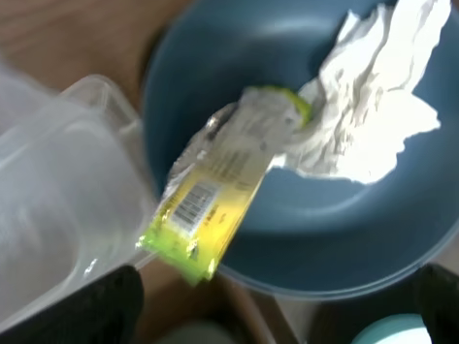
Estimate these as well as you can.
How far is the white tissue at 370,112 laterally from where the fingertips are?
(A) right by 5.7 cm
(B) left by 5.7 cm
(A) right by 5.7 cm
Can you confirm the jaws are lined up with the bowl at 336,236 to within 5 cm?
(A) No
(B) Yes
(A) No
How far forward is the white tissue at 370,112, measured from the fingertips along where the gripper points?
(A) 11.7 cm
(B) 18.8 cm
(C) 48.5 cm
(D) 30.2 cm
(A) 11.7 cm
up or down in the cam view to aim at the white tissue at 370,112
(A) down
(B) up
(B) up
Would a 5.6 cm advance of the TCP along its approach vector fall short of the bowl at 336,236?
(A) Yes
(B) No
(A) Yes
